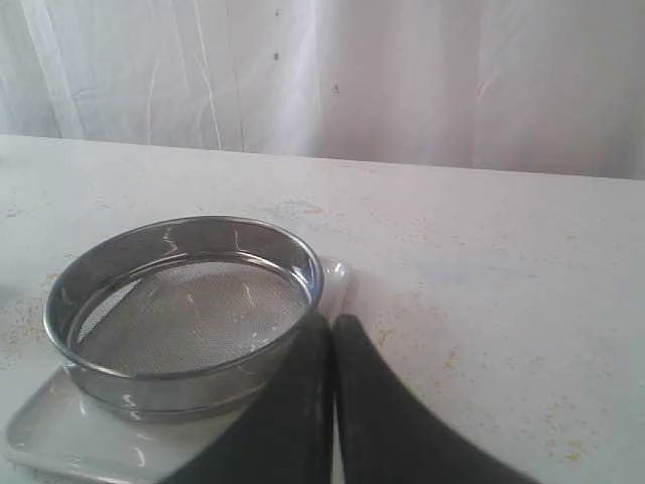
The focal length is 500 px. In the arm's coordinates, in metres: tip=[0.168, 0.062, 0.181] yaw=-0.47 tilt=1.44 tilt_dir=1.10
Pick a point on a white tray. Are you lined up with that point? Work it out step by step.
White tray: pixel (51, 434)
Going straight down, the gripper lands: below the picture
Offset right in the picture ≈ -0.178 m
Offset up in the picture ≈ 0.137 m
Picture right, in the arm's axes = (cos(yaw), sin(yaw)) = (cos(-0.47), sin(-0.47)) = (0.892, -0.453)
Picture up, in the arm's axes = (-sin(yaw), cos(yaw)) = (0.453, 0.892)
Move = offset right × picture right + offset up × picture up = -0.178 × (0.892, -0.453) + 0.137 × (0.453, 0.892) = (-0.097, 0.203) m
New position = tip + move = (0.168, 0.062) + (-0.097, 0.203) = (0.071, 0.265) m
Distance to move = √((-0.097)² + 0.203²) = 0.225 m
Lined up (within 0.02 m)? 0.225 ≥ 0.02, so no
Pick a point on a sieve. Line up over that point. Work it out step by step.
Sieve: pixel (186, 309)
Going straight down, the gripper lands: below the picture
Offset right in the picture ≈ -0.118 m
Offset up in the picture ≈ 0.261 m
Picture right, in the arm's axes = (cos(yaw), sin(yaw)) = (cos(-0.47), sin(-0.47)) = (0.892, -0.453)
Picture up, in the arm's axes = (-sin(yaw), cos(yaw)) = (0.453, 0.892)
Move = offset right × picture right + offset up × picture up = -0.118 × (0.892, -0.453) + 0.261 × (0.453, 0.892) = (0.013, 0.286) m
New position = tip + move = (0.168, 0.062) + (0.013, 0.286) = (0.181, 0.348) m
Distance to move = √(0.013² + 0.286²) = 0.286 m
Lined up already (within 0.02 m)? 0.286 ≥ 0.02, so no
